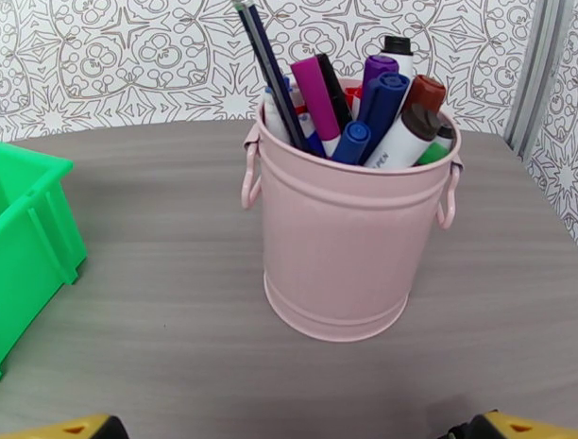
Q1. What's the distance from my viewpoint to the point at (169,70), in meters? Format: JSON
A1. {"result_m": 0.415}

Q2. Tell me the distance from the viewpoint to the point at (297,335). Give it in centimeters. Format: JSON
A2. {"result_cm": 21.7}

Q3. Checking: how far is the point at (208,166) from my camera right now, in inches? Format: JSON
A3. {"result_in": 13.7}

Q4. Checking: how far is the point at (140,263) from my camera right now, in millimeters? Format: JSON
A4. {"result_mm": 258}

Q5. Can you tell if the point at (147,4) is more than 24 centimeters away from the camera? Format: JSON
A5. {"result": true}

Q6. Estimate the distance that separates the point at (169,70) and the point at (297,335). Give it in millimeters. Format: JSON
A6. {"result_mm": 338}

